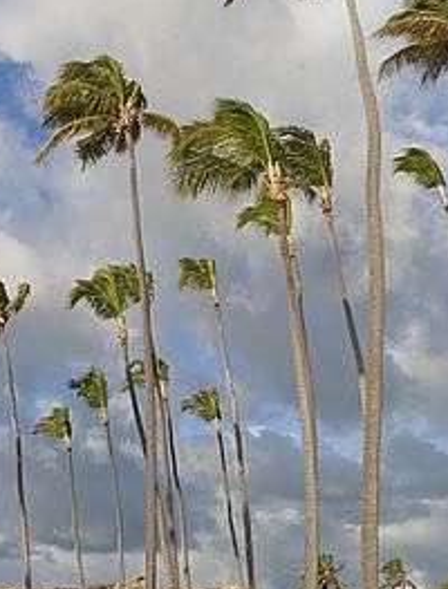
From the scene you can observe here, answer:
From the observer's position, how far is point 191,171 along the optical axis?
89.1 feet

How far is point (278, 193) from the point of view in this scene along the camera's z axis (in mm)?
25176

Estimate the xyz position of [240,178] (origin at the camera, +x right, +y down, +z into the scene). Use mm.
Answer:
(339, -2402, 26515)

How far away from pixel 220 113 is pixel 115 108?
5757mm

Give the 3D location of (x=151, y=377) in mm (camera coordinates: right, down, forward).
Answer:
(-1556, 1766, 27289)

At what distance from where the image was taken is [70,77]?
3103 centimetres

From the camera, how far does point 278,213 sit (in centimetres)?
2549

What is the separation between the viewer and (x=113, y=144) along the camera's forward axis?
3153 centimetres

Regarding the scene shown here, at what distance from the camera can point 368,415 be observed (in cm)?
2007

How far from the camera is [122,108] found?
31.0m

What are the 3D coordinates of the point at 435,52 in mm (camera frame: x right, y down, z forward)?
(4684, -5371, 28815)

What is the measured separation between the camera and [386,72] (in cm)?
2932

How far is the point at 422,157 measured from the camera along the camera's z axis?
3570 centimetres
